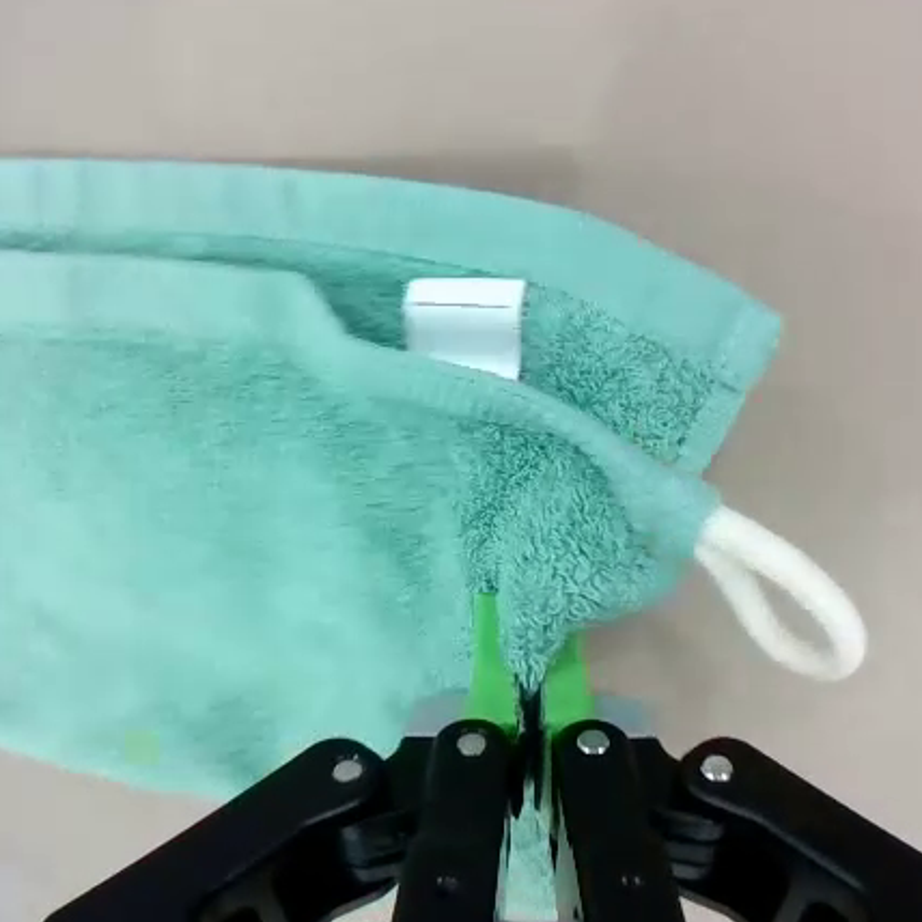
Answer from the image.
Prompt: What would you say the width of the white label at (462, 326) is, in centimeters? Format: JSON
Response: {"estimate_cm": 2.4}

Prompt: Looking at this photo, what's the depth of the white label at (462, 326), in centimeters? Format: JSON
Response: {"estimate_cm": 15.9}

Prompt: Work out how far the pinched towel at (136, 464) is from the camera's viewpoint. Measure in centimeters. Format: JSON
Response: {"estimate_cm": 17.4}

